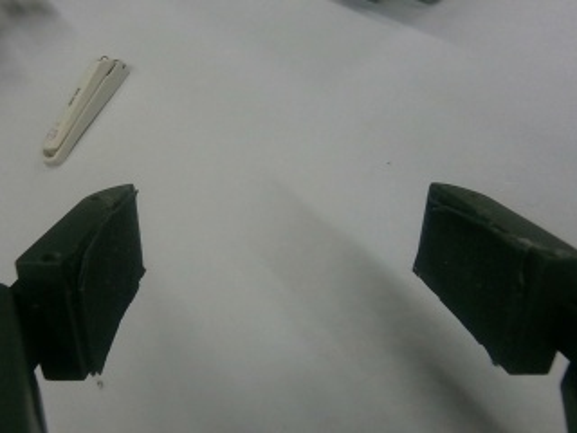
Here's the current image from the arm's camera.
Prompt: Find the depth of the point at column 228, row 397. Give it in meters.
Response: 0.126 m

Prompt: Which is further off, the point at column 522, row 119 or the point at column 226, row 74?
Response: the point at column 226, row 74

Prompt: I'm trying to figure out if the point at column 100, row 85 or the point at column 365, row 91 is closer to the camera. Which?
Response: the point at column 365, row 91

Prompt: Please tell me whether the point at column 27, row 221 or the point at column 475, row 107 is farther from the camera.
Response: the point at column 27, row 221

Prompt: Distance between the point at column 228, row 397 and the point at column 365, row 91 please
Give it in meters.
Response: 0.135 m

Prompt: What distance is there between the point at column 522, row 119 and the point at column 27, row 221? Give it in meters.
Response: 0.224 m

